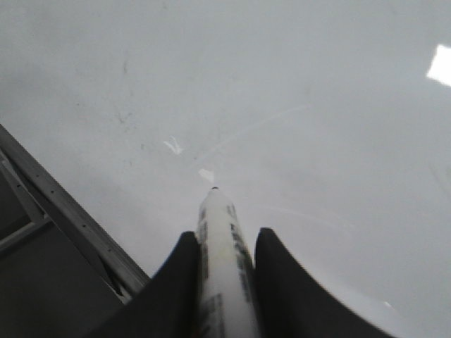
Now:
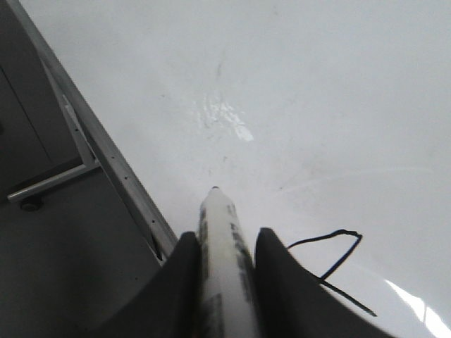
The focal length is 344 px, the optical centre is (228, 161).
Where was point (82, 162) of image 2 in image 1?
[30, 219]
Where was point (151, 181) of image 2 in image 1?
[77, 187]
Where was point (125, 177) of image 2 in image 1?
[52, 191]
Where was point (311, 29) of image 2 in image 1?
[196, 14]
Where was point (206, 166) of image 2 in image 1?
[127, 158]
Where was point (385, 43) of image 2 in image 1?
[255, 11]
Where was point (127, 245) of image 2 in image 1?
[91, 297]
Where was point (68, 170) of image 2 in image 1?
[16, 231]
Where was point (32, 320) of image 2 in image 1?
out of view
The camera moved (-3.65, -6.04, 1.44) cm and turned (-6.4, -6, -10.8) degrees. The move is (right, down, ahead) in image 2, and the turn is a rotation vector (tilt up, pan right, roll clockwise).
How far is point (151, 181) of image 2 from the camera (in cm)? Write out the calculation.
In image 1: (77, 187)
Lens distortion: small
With the camera's turn undone = (77, 187) rotated by (6.4, 6, 10.8) degrees = (119, 124)
Shift in y = 124 − 181 = -57 px
Pixels from centre = 124 − 161 = -37 px
Depth = (focal length × move down − pixels from centre × move ahead) ÷ shift = (344 × (-6.04) − (-37) × 1.44) ÷ (-57) = (-2077.76 − (-53.28)) ÷ (-57) = -2024.48 ÷ (-57) = 35.5 cm
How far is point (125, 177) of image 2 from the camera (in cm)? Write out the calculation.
In image 1: (52, 191)
Lens distortion: small
With the camera's turn undone = (52, 191) rotated by (6.4, 6, 10.8) degrees = (96, 123)
Shift in y = 123 − 177 = -54 px
Pixels from centre = 123 − 161 = -38 px
Depth = (focal length × move down − pixels from centre × move ahead) ÷ shift = (344 × (-6.04) − (-38) × 1.44) ÷ (-54) = (-2077.76 − (-54.72)) ÷ (-54) = -2023.04 ÷ (-54) = 37.5 cm
